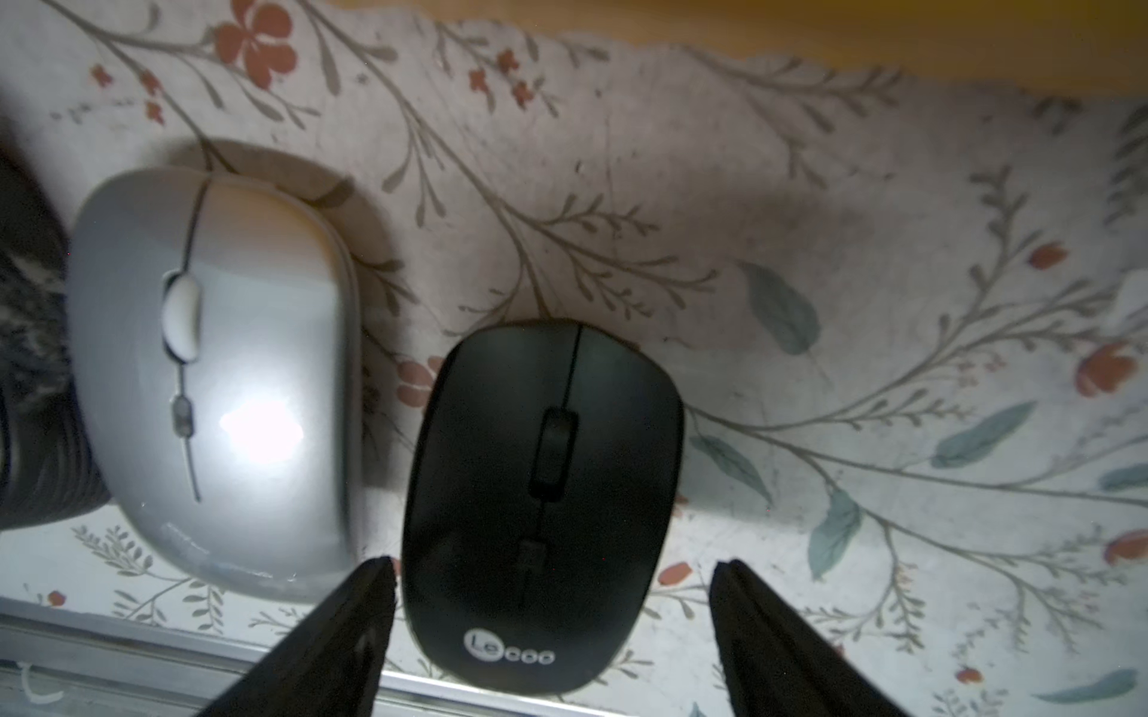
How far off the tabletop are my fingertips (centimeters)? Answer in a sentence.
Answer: The tips are 2.2cm up.
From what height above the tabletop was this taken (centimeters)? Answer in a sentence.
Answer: The camera is at 8.9cm.
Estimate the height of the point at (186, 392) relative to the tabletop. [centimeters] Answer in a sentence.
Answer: Its height is 2.4cm.
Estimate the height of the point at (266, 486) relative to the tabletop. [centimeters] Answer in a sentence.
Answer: It's 2.3cm up.
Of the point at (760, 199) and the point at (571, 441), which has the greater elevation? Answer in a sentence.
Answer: The point at (571, 441) is higher.
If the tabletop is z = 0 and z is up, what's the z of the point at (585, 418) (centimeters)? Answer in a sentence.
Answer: It's 1.9cm up.
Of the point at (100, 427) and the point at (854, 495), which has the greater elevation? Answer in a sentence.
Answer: It's the point at (100, 427).
